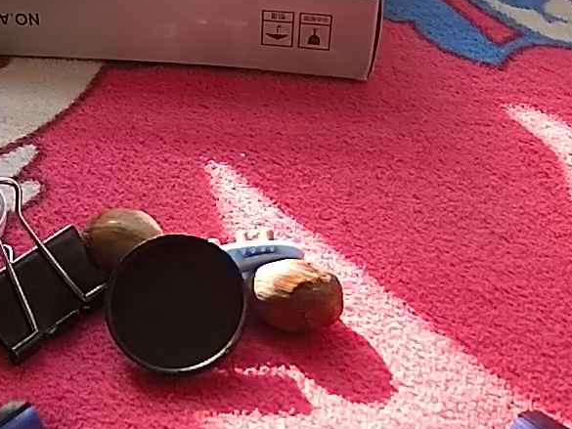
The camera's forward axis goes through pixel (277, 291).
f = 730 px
camera frame is x right, y down, z forward. where is the black binder clip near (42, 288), in mm?
Answer: (-59, 12, 174)
If the camera's axes are x right, y down, z forward, what are the coordinates of the black lid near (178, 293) relative to the camera, in mm?
Answer: (-24, 12, 169)
